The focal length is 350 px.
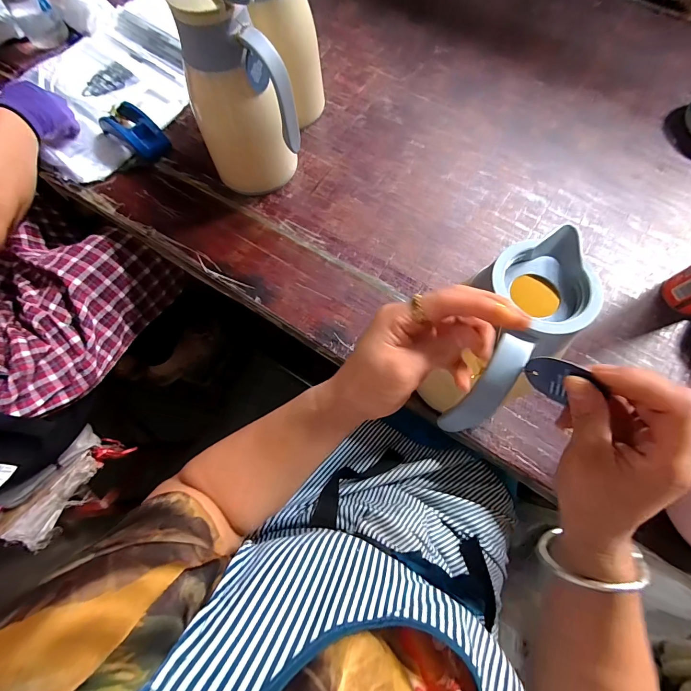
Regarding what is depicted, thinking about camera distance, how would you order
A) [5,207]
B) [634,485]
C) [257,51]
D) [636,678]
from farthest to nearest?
[5,207], [257,51], [636,678], [634,485]

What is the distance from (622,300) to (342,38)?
2.438 ft

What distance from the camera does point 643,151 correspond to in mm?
617

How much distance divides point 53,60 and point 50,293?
0.52 meters

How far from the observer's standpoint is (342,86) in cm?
69.8

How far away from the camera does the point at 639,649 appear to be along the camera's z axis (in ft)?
0.84

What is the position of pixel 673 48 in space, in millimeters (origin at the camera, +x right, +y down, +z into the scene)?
(656, -593, 703)

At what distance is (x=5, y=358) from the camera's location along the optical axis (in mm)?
565

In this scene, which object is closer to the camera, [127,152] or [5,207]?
[5,207]

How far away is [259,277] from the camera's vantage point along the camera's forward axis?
0.56 metres

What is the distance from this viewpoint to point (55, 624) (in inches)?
6.14

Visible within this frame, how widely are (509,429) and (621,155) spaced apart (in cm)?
53.7

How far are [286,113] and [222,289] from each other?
274 millimetres

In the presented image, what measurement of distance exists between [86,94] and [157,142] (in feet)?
0.79

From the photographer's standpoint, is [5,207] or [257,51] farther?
[5,207]

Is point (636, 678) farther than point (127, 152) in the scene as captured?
No

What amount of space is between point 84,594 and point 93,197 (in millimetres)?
680

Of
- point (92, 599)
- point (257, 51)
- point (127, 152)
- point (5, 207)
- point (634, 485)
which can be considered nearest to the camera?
point (92, 599)

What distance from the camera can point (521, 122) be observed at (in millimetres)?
639

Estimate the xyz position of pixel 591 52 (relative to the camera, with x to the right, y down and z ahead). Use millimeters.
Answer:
(478, -570, 685)

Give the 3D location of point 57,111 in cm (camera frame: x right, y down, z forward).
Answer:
(-50.9, -41.3, 62.3)

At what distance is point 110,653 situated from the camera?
15.6 centimetres

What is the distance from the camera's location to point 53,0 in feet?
2.42
